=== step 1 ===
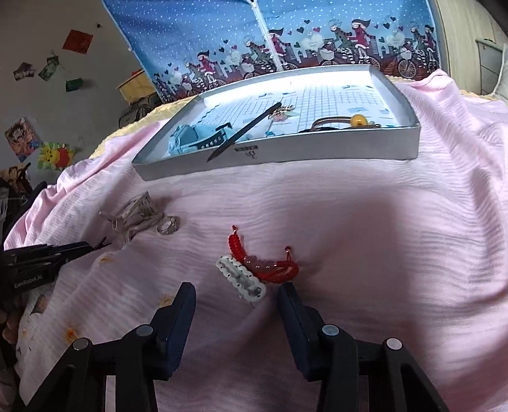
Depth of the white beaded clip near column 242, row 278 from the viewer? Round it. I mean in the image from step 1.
As far as I can tell, the white beaded clip near column 242, row 278 is 0.12 m from the camera.
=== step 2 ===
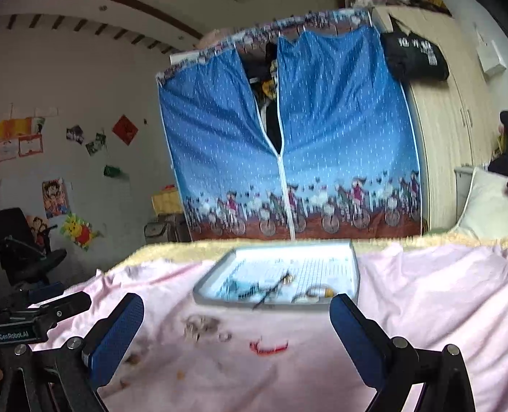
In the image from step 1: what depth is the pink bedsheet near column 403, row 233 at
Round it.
The scene depth at the pink bedsheet near column 403, row 233 is 0.11 m.
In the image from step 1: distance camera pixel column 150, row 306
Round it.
The distance between the lens and pixel column 150, row 306 is 0.11 m.
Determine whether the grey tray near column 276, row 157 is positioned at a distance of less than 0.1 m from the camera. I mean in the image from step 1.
no
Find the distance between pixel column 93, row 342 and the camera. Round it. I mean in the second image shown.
Relative to the camera, pixel column 93, row 342 sits at a depth of 0.05 m.
